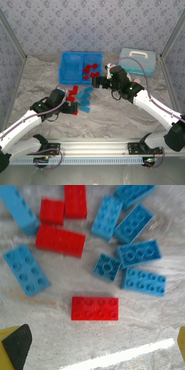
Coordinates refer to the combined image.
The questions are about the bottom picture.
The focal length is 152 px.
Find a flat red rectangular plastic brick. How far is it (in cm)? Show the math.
Pixel: (94, 308)
Opposite edges: (71, 308), (118, 308)
Span in the image = 118 - 71 = 47 px
True span ≈ 6.4 cm
Depth = focal length × true span / span in the image = 152 × 6.4 / 47 = 20.7 cm
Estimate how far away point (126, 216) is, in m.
0.23
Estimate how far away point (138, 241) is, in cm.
25.0
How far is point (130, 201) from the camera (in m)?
0.24
